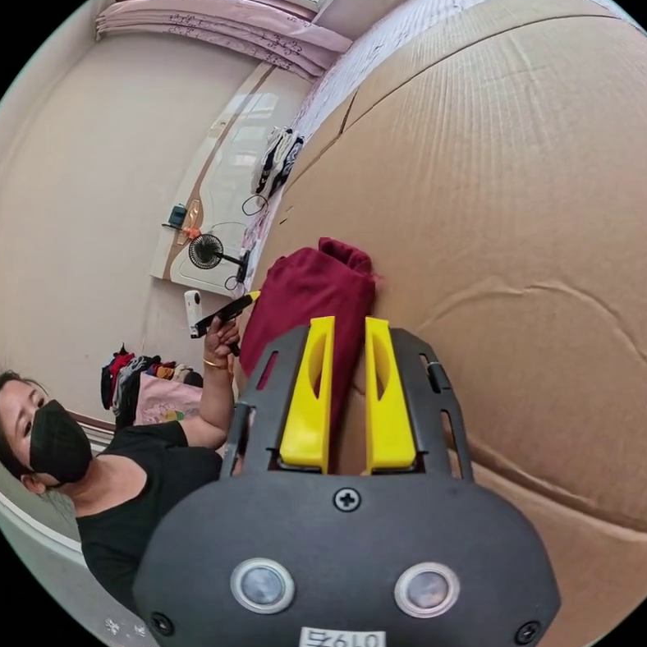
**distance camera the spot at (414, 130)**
The camera sees the spot at (414, 130) at a depth of 0.301 m.

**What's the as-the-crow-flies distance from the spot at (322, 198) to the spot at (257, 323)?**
The spot at (322, 198) and the spot at (257, 323) sit about 0.443 m from each other.

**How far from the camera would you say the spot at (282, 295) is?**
Seen from the camera, the spot at (282, 295) lies at a depth of 0.598 m.

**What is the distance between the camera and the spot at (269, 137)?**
The range from the camera to the spot at (269, 137) is 1.315 m.

